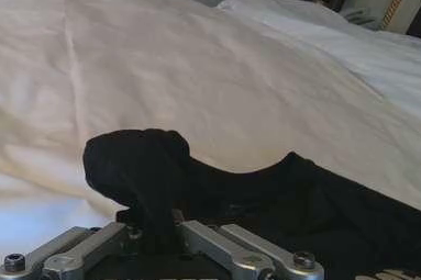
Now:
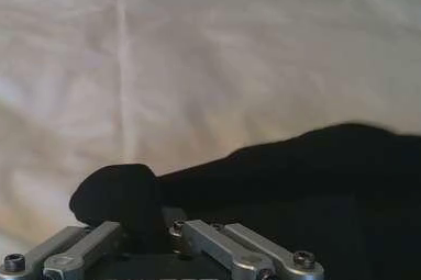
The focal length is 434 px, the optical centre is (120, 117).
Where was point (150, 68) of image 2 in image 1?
[95, 88]
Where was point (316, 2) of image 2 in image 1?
[213, 59]
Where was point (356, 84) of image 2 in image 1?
[231, 123]
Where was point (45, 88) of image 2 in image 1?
[18, 90]
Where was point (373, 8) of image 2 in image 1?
[252, 71]
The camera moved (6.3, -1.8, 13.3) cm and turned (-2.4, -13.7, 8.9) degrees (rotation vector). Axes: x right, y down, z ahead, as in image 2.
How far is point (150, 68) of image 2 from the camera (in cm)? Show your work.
Match in image 1: (95, 88)
Lens distortion: small
Corrected for the turn = (95, 88) rotated by (2.4, 13.7, -8.9) degrees = (194, 65)
Parallax in x = 194 - 150 = 44 px
Pixels from centre = 194 - 120 = 74 px
Depth = (focal length * move right - pixels from centre * move ahead) / parallax = (434 * 6.3 - 74 * 13.3) / 44 = (2734.2 - 984.2) / 44 = 1750 / 44 = 39.8 cm
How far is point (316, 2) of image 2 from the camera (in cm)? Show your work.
Match in image 1: (213, 59)
Lens distortion: small
Corrected for the turn = (213, 59) rotated by (2.4, 13.7, -8.9) degrees = (318, 11)
Parallax in y = 11 - 2 = 9 px, too small to triangulate
Estimated depth ≈ 64.0 cm
